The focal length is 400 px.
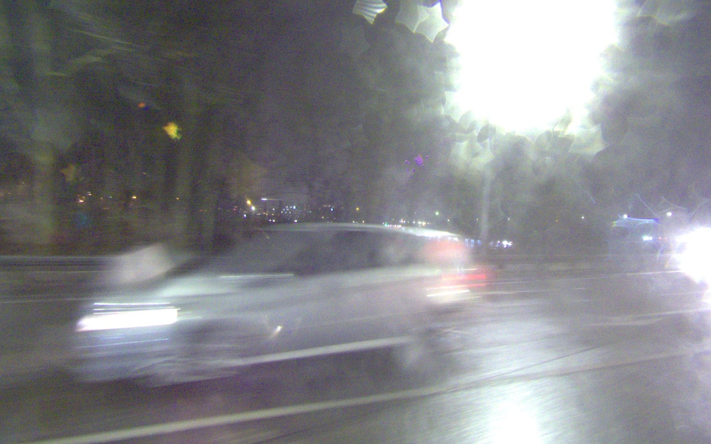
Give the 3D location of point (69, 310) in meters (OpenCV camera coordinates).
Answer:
(-6.21, 1.85, 8.68)

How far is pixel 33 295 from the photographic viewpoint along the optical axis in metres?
8.29

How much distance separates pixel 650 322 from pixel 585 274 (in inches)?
354

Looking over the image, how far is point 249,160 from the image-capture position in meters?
18.1

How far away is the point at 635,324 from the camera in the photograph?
6.66 meters

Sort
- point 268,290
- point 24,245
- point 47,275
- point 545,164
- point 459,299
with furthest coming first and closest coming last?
point 545,164, point 24,245, point 47,275, point 459,299, point 268,290

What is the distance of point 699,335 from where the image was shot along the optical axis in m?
5.96

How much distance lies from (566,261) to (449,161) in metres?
6.34

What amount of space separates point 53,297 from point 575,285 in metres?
13.3

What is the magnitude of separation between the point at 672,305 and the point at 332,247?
8.15 meters

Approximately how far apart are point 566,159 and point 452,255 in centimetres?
1731

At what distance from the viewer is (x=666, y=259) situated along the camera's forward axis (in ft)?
62.5

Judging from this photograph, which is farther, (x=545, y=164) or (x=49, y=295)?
(x=545, y=164)

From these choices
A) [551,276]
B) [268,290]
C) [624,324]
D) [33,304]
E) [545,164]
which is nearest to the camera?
[268,290]

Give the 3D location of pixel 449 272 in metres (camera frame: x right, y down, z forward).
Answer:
(1.17, 0.61, 4.88)

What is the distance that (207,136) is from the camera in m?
15.7

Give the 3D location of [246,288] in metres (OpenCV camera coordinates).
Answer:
(-1.11, 0.65, 4.02)

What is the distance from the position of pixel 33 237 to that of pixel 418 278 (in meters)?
12.8

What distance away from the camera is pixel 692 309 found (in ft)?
27.0

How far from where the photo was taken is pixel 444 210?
934 inches

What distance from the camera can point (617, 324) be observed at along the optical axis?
6.80 metres

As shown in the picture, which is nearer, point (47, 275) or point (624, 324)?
point (624, 324)

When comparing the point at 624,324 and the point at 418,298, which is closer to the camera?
the point at 418,298
